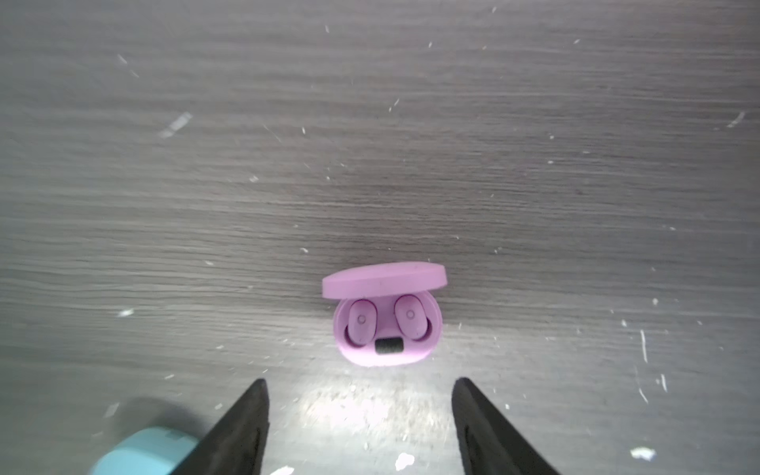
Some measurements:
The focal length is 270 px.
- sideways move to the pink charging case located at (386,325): Right 9 mm
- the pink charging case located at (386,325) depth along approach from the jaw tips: 42 mm
